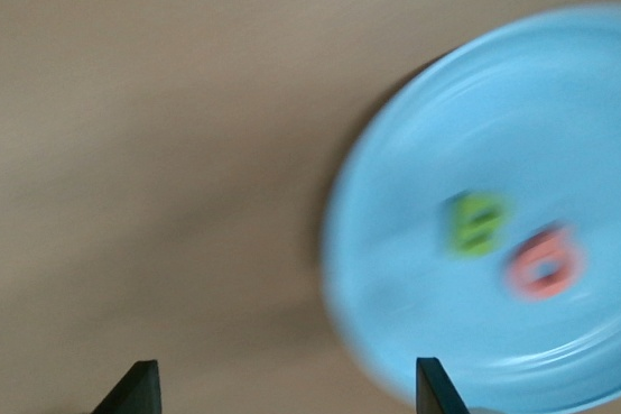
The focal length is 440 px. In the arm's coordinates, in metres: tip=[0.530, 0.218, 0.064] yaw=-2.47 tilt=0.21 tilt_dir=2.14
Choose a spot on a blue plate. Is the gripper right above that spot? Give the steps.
Blue plate: pixel (583, 106)
Spot straight below the gripper: (297, 281)
Gap right in the picture ≈ 0.131 m
Gap up in the picture ≈ 0.090 m
Picture right, in the arm's axes = (cos(yaw), sin(yaw)) = (cos(-2.47), sin(-2.47)) = (-0.783, -0.622)
Picture up, in the arm's axes = (-sin(yaw), cos(yaw)) = (0.622, -0.783)
Move = gap right × picture right + gap up × picture up = 0.131 × (-0.783, -0.622) + 0.090 × (0.622, -0.783) = (-0.047, -0.152) m
New position = tip + move = (0.530, 0.218) + (-0.047, -0.152) = (0.483, 0.066) m
Distance to move = √((-0.047)² + (-0.152)²) = 0.159 m
Lined up (within 0.02 m)? 0.159 ≥ 0.02, so no
